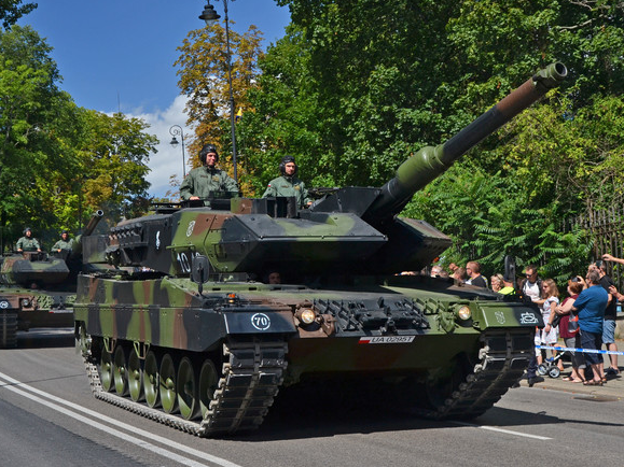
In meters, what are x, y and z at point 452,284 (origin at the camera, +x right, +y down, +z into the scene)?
(1.72, 0.63, 11.59)

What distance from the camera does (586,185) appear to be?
21335 millimetres

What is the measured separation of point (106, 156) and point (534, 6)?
163 feet

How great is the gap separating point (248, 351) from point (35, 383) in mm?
7969

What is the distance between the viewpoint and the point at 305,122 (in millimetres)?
35126

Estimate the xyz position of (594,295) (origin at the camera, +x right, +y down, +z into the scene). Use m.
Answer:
(4.17, 0.91, 13.93)

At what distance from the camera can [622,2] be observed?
21410mm

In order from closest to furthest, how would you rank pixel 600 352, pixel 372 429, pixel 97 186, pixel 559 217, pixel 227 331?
pixel 227 331 < pixel 372 429 < pixel 600 352 < pixel 559 217 < pixel 97 186

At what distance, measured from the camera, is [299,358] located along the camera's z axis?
929 cm

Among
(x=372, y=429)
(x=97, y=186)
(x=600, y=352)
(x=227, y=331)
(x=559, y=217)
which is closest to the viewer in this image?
(x=227, y=331)

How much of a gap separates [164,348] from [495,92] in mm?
17826

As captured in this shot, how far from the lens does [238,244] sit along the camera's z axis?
10.4 metres

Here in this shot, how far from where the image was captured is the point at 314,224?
10.6 meters

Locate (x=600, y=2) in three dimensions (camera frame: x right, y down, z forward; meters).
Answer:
(6.59, -5.27, 21.52)

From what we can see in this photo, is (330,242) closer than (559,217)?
Yes

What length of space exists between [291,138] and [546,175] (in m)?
15.0

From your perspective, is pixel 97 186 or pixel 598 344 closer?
pixel 598 344

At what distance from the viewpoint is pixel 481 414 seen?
425 inches

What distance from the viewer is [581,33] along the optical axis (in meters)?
26.6

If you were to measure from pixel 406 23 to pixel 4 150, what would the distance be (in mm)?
32259

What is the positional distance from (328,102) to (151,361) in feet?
71.5

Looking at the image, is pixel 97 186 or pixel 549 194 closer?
pixel 549 194

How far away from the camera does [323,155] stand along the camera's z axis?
31764 mm
